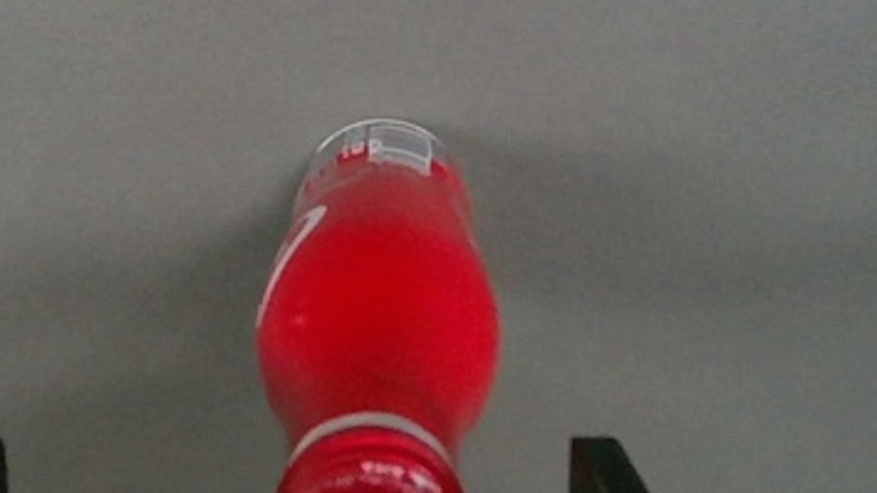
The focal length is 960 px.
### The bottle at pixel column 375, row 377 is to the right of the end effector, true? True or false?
true

